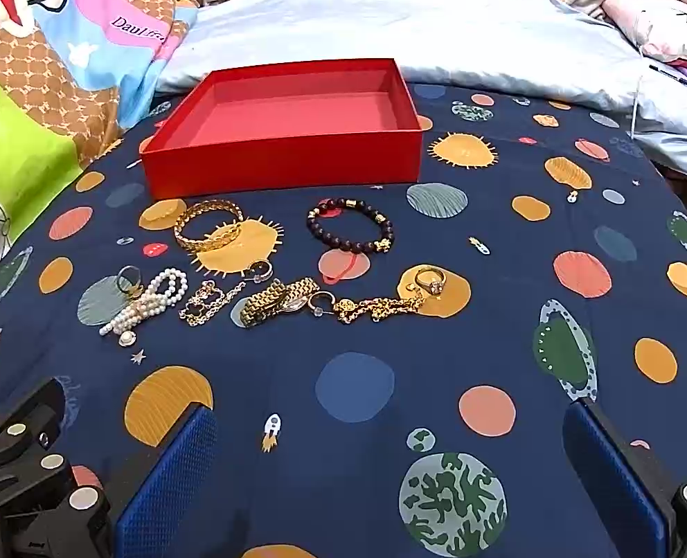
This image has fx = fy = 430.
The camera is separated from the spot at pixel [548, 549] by 15.1 centimetres.
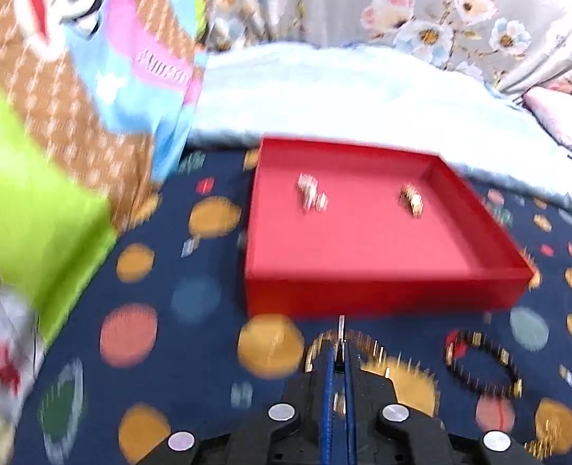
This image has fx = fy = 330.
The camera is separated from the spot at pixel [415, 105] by 67.2 centimetres.
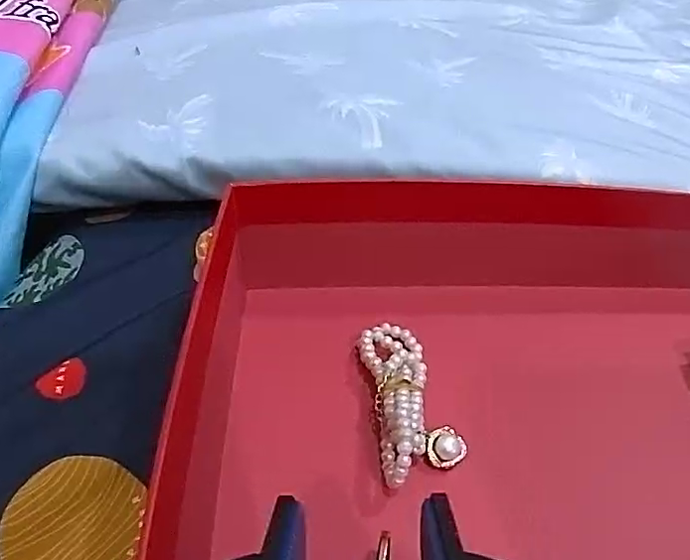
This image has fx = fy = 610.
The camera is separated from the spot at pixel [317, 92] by 30.4 centimetres.
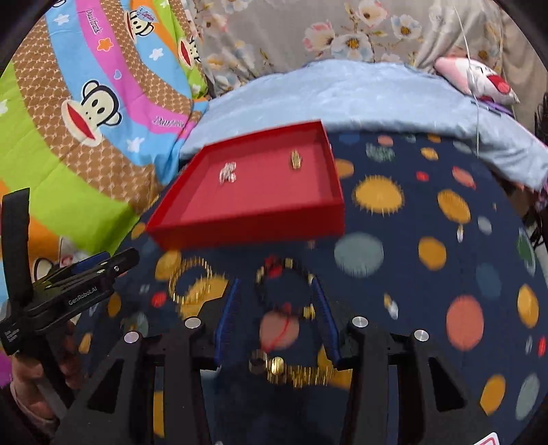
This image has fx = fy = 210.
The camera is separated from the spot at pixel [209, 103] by 79.5 centimetres.
